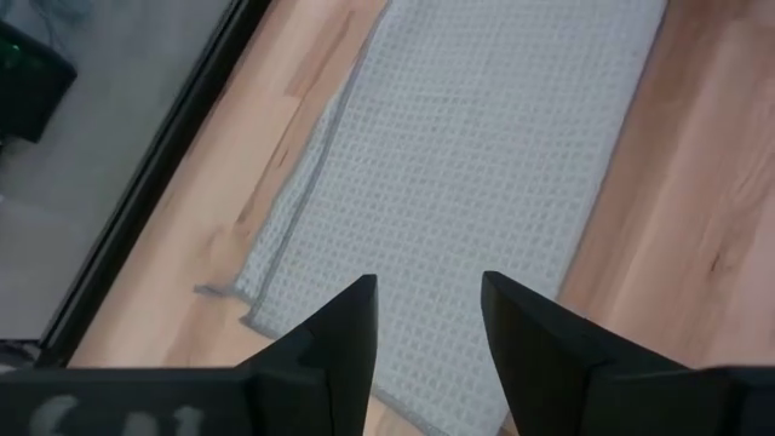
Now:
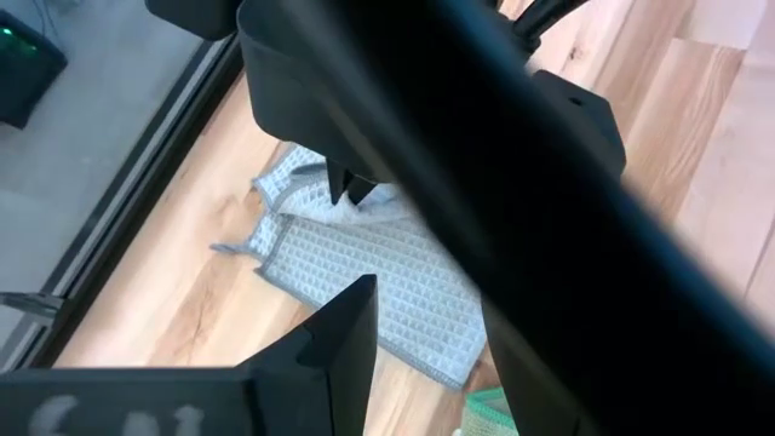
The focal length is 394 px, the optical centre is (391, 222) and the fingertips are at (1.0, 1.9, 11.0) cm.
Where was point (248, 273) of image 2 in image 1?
[235, 323]
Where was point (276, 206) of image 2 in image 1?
[265, 238]
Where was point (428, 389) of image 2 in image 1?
out of view
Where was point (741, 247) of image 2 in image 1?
out of view
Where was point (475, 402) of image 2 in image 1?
out of view
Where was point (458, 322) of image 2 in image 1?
[475, 379]
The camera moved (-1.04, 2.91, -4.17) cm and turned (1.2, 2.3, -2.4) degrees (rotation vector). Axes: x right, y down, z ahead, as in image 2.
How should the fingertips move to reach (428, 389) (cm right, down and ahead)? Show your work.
Match in image 1: out of view, so can't triangulate
Depth ≈ 25.4 cm
Right of the camera = (x - centre x) · depth / focal length = (428 - 391) · 25.4 / 394 = 2.4 cm
Down from the camera = (y - centre y) · depth / focal length = (389 - 222) · 25.4 / 394 = 10.8 cm
From the fingertips = (right, down, depth) - fingertips = (2.4, 10.8, 25.4) - (1.0, 1.9, 11.0) = (1.4, 8.9, 14.4) cm
Between the fingers? no
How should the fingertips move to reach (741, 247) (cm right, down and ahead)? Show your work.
Match in image 1: out of view, so can't triangulate
Depth ≈ 22.5 cm
Right of the camera ≈ 20.3 cm
Down from the camera ≈ 1.5 cm
From the fingertips = (right, down, depth) - fingertips = (20.3, 1.5, 22.5) - (1.0, 1.9, 11.0) = (19.3, -0.4, 11.5) cm
Between the fingers? no
